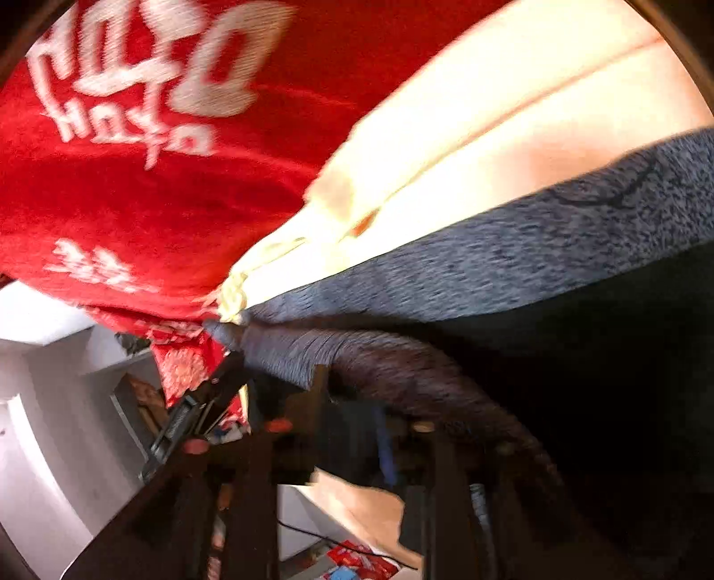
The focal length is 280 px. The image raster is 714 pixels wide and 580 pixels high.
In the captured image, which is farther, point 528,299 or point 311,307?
point 311,307

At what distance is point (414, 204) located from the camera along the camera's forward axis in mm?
119

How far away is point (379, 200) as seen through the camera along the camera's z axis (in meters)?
0.13

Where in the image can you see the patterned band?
(513,259)

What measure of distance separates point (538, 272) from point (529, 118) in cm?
5.8

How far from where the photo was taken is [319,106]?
12.2 cm

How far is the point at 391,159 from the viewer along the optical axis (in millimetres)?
119

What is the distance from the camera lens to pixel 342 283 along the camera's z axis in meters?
0.18

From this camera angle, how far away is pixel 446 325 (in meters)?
0.13

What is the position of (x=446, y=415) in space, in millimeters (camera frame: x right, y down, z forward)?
(36, 44, 94)

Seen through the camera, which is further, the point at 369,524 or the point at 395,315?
the point at 369,524

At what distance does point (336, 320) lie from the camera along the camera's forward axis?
192mm

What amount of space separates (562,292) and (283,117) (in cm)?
16.1

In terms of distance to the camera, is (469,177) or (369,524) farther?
(369,524)

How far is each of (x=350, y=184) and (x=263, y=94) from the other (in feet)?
0.24

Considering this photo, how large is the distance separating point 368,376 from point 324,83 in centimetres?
14.8

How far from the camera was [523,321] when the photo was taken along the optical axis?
0.310 feet

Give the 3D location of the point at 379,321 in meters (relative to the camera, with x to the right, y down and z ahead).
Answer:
(0.016, 0.012, 0.159)

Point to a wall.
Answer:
(54, 402)
